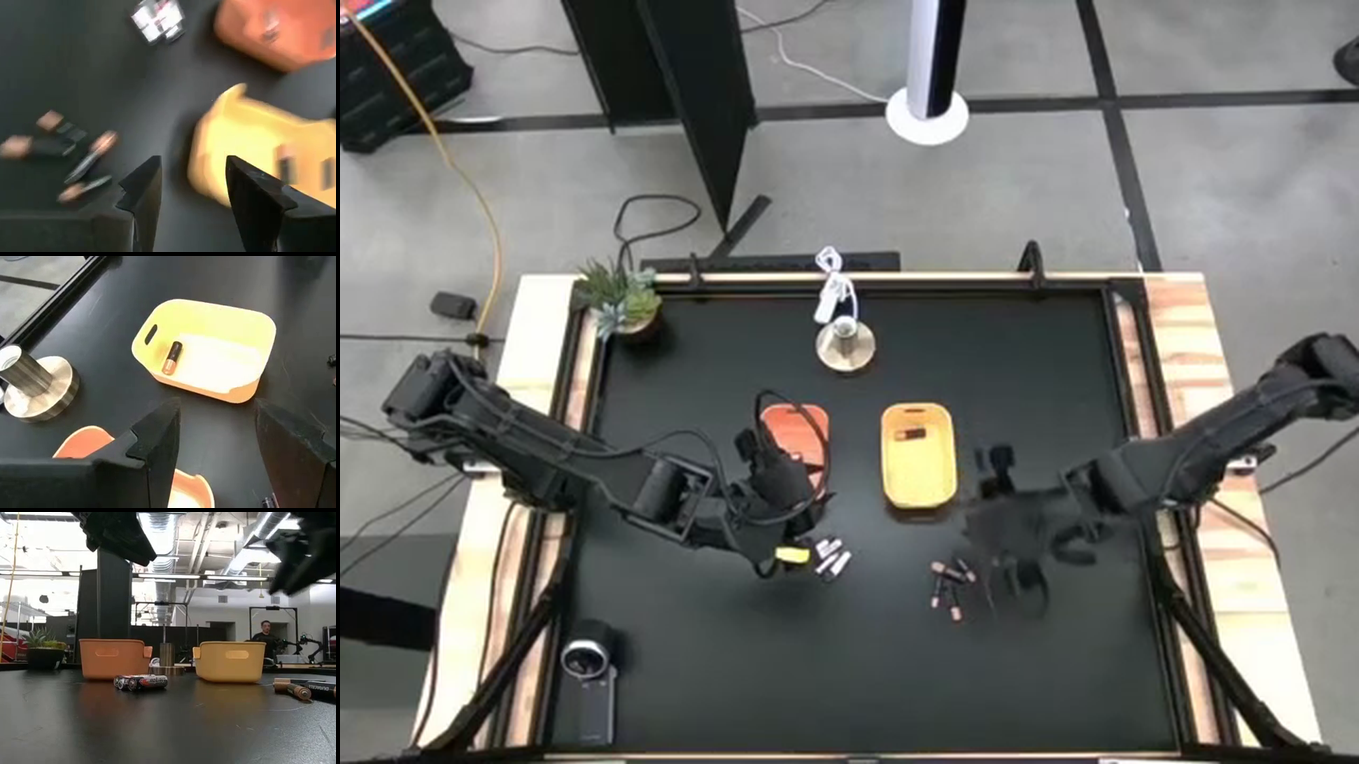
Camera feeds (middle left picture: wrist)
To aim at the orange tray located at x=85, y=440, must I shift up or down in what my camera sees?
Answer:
down
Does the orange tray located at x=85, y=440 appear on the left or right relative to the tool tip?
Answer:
left
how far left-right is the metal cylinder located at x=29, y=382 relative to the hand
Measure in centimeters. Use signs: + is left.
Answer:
22.9
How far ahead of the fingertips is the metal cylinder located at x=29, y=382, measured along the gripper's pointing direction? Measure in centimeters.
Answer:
21.4
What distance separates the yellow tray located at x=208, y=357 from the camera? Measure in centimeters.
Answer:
36.3
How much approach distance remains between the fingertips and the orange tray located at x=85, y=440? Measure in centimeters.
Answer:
12.8
